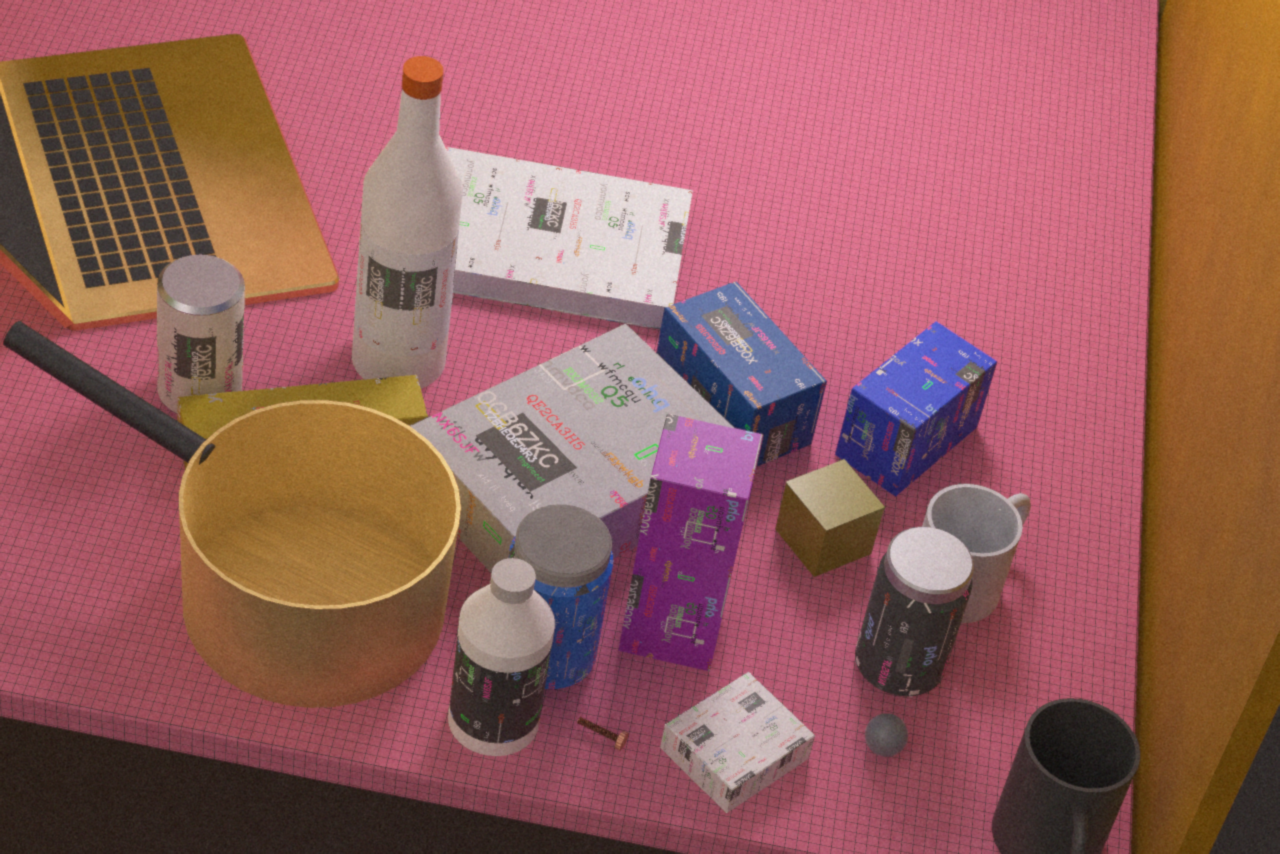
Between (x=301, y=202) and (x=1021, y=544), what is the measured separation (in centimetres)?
67.1

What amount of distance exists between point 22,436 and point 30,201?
0.799ft

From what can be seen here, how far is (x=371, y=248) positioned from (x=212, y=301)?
129mm

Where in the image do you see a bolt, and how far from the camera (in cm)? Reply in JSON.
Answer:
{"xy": [605, 732], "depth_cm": 197.6}

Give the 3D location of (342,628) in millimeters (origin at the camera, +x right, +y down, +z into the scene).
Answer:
(-207, 140, 1907)

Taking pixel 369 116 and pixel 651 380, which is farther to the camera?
pixel 369 116

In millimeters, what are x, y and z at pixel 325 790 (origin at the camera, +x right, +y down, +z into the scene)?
(-353, 408, 3072)

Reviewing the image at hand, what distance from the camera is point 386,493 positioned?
2071mm

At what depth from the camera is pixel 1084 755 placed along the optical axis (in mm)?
1959

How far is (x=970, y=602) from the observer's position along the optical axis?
208.5cm

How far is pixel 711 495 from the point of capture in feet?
6.25

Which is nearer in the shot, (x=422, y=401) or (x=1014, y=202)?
(x=422, y=401)

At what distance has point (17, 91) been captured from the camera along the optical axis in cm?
237.5

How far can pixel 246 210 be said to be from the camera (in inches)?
90.79

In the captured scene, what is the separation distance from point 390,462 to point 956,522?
441 millimetres

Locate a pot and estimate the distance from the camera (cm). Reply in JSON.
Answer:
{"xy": [298, 538], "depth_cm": 207.4}

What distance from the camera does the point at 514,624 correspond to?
1875 millimetres

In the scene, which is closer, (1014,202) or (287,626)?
(287,626)

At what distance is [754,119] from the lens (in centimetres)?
249.1
